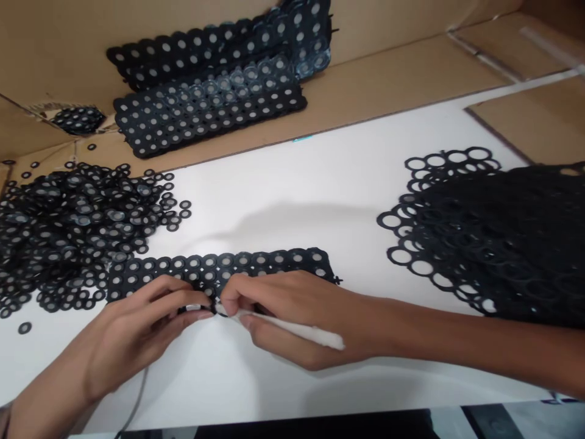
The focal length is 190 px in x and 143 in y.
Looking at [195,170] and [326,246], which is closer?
[326,246]

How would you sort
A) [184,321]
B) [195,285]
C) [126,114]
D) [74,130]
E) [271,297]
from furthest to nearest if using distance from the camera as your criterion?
1. [74,130]
2. [126,114]
3. [195,285]
4. [184,321]
5. [271,297]

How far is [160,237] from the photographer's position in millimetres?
248

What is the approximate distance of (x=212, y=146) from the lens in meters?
0.30

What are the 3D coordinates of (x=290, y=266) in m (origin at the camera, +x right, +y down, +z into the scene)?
(-0.004, 0.076, 0.243)

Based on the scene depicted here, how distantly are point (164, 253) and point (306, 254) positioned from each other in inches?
7.66

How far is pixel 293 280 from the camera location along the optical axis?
18.3 cm

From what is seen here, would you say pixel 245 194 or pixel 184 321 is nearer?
pixel 184 321

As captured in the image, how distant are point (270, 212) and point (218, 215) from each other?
0.07 meters

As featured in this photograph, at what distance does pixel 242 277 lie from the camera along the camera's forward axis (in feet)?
0.55

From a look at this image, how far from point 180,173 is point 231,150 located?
9.8cm

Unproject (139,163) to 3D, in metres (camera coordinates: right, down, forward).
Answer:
(-0.265, -0.133, 0.286)

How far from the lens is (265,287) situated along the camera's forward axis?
6.43 inches

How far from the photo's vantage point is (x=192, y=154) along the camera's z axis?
11.67 inches

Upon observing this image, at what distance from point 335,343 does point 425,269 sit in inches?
6.44

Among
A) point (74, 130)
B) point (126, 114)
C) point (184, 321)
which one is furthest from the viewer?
point (74, 130)

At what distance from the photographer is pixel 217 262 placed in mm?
238

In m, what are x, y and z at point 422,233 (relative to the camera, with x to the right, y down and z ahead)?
(0.142, 0.022, 0.266)

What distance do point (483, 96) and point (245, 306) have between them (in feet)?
1.56

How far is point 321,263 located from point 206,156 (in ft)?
0.90

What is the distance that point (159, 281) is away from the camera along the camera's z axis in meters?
0.18

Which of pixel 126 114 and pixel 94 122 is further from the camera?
pixel 94 122

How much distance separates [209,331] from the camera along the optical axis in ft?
0.68
